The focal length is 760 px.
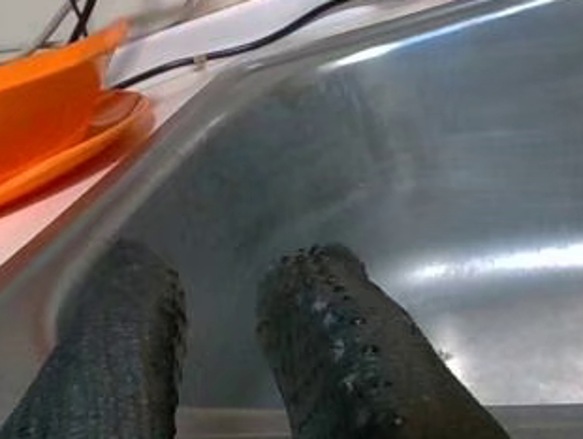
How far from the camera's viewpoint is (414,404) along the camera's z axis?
69mm

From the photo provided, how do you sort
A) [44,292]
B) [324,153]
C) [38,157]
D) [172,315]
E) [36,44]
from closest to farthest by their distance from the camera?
[172,315]
[44,292]
[38,157]
[324,153]
[36,44]

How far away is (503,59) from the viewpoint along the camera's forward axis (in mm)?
456

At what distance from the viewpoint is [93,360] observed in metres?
0.071

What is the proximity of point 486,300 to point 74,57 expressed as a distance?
0.935 ft

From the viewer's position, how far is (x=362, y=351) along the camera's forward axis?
2.93 inches

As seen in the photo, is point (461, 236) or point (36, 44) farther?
point (36, 44)

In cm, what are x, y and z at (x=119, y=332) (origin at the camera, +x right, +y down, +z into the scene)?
(-1.8, 1.2, 7.7)

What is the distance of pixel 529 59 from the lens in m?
0.453

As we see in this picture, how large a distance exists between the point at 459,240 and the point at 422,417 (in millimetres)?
434

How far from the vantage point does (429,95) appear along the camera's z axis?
47.0cm

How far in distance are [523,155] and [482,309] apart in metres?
0.096

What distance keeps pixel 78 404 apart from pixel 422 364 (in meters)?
0.033

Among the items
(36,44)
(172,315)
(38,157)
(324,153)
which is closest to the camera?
(172,315)

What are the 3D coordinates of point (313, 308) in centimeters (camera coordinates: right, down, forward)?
(0.2, 1.0, 8.6)

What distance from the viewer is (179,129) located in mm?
434

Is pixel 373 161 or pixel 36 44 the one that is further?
pixel 36 44

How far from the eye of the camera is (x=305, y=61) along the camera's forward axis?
1.581ft

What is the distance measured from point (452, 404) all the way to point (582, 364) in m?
0.377

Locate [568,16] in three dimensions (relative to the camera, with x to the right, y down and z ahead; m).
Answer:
(0.153, -0.114, 0.440)

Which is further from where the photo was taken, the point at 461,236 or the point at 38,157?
the point at 461,236

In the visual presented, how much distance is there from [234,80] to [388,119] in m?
0.104

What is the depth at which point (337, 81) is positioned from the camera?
46.8cm
